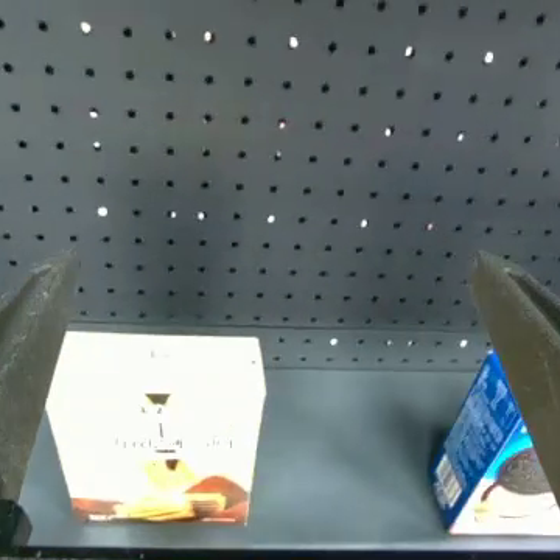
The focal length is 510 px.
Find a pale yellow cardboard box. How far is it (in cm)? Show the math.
Pixel: (157, 427)
Opposite edges: (52, 424), (259, 432)
Span in pixels = sqrt((259 - 52)^2 + (432 - 424)^2) = 207 px
True span ≈ 11.8 cm
Depth = focal length * true span / span in pixels = 510 * 11.8 / 207 = 29.1 cm
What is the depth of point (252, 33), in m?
0.307
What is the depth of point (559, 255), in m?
0.424
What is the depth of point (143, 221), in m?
0.382
